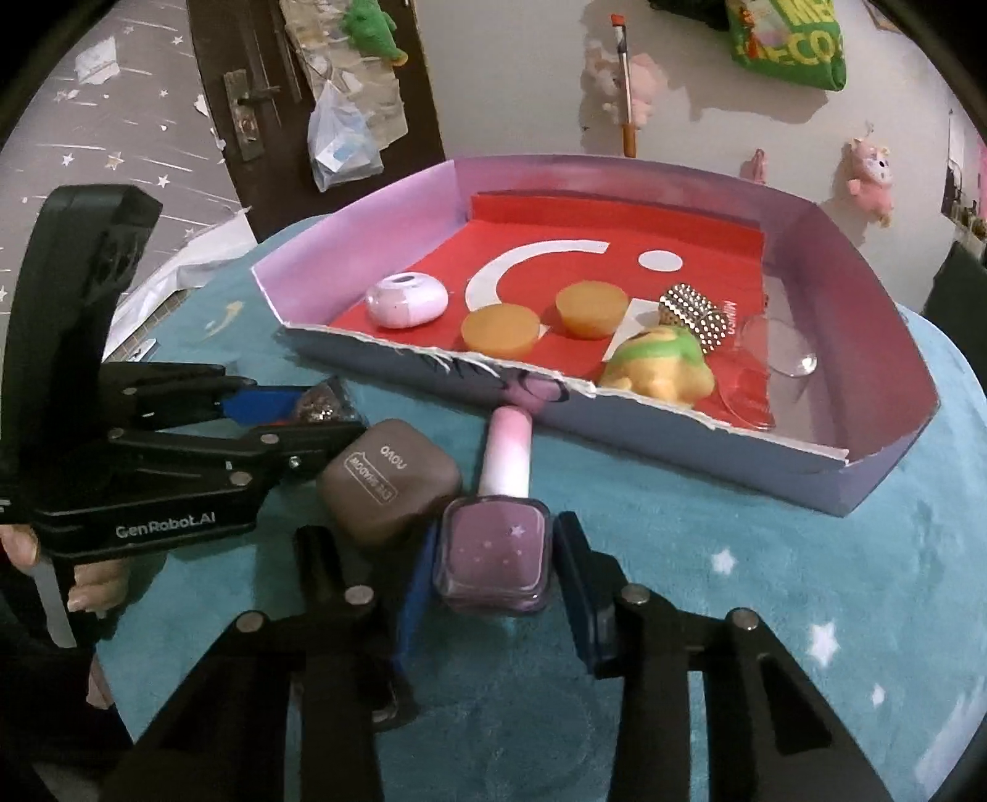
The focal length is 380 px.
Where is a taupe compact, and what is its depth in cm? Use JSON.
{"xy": [392, 480], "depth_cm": 12.9}
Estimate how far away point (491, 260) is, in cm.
26.2
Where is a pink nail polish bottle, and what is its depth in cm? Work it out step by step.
Location: (495, 541)
Opposite edges: (451, 504), (549, 516)
Span in the image = sqrt((549 - 451)^2 + (516 - 504)^2) = 99 px
Physical span ≈ 3.1 cm
Distance from the camera = focal length * physical span / span in the image = 380 * 3.1 / 99 = 11.9 cm
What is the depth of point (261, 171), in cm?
60.0
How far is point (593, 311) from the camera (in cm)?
17.7
